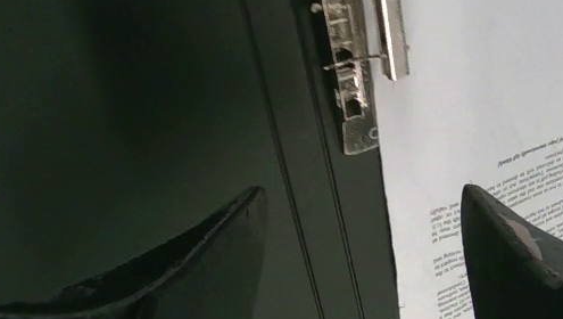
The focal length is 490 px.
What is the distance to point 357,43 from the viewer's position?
203mm

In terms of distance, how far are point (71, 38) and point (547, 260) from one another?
0.518 feet

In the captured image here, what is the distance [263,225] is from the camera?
0.495 ft

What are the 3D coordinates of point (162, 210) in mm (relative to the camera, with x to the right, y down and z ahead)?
(-45, 19, 203)

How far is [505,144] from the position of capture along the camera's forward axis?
248 millimetres

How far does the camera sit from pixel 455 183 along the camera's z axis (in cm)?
24.6

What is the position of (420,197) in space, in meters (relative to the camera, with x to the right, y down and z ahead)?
(0.070, 0.019, 0.241)

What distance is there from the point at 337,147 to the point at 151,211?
80 millimetres

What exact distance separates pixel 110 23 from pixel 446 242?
7.50 inches

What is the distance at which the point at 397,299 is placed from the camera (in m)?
0.260

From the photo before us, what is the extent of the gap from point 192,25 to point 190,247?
105 millimetres

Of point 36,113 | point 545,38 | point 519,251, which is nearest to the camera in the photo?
point 519,251

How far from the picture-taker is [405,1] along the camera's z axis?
0.203 metres

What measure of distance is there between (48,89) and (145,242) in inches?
2.63

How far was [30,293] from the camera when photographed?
198 mm

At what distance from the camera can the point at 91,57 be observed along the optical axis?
0.579 ft

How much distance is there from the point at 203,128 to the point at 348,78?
0.206 ft

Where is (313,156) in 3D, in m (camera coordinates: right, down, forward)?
(0.014, -0.001, 0.215)

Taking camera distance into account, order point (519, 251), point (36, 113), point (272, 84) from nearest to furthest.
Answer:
point (519, 251) < point (36, 113) < point (272, 84)

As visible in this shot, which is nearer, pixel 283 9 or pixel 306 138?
pixel 283 9

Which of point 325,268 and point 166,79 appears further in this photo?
point 325,268

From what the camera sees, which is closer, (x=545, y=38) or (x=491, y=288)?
(x=491, y=288)

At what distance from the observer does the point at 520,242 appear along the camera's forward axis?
3.63 inches
